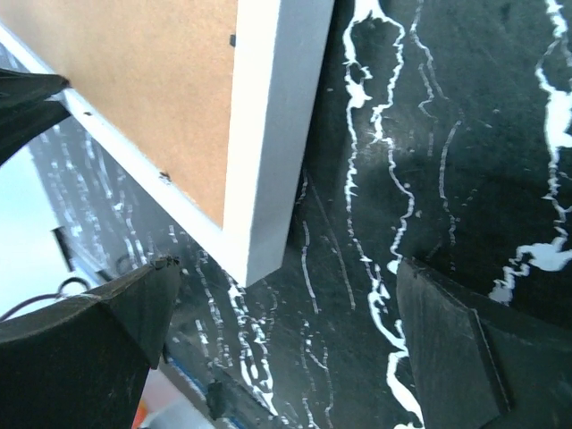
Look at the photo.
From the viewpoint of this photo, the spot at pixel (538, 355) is 6 cm away.
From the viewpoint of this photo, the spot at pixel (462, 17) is 10 cm away.
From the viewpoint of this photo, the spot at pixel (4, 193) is 68 cm away.
